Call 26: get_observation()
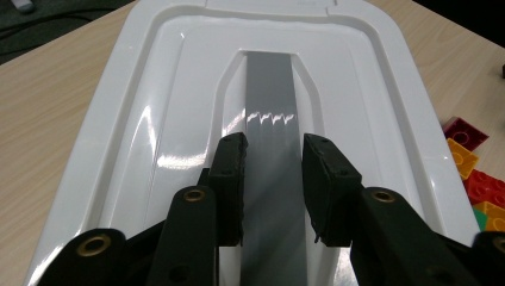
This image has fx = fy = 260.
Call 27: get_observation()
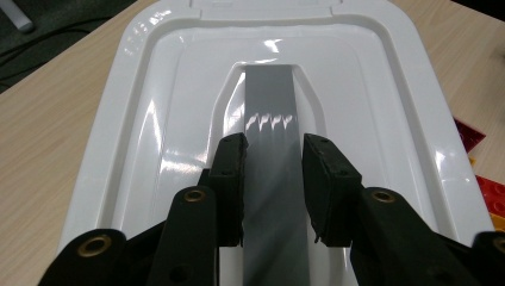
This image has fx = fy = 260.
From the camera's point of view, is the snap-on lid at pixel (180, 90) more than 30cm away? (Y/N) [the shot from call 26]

N

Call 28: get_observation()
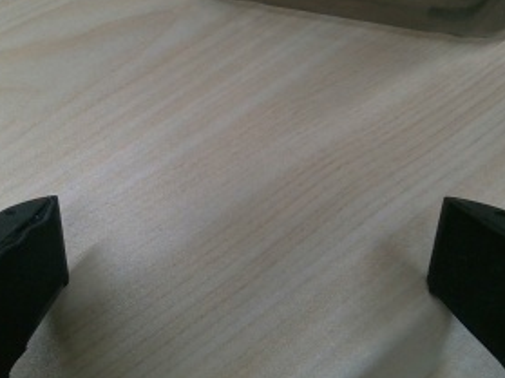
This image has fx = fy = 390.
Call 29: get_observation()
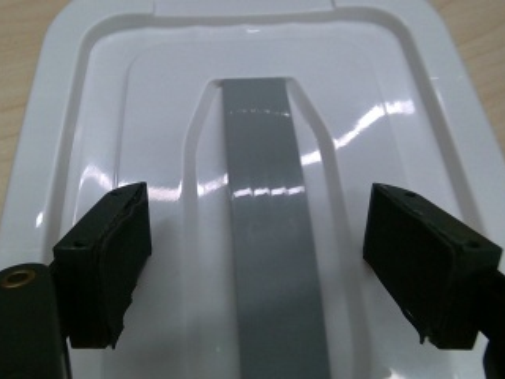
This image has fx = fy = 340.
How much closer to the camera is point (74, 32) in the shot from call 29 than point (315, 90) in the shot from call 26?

4.8cm

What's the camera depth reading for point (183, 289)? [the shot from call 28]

9.6cm

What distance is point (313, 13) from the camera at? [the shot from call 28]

14.5cm

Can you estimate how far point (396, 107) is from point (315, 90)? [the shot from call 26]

5.7cm

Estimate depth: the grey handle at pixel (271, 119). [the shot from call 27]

13.7cm

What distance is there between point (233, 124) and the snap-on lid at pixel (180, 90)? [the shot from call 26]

4.9cm

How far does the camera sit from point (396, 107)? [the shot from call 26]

17.8cm

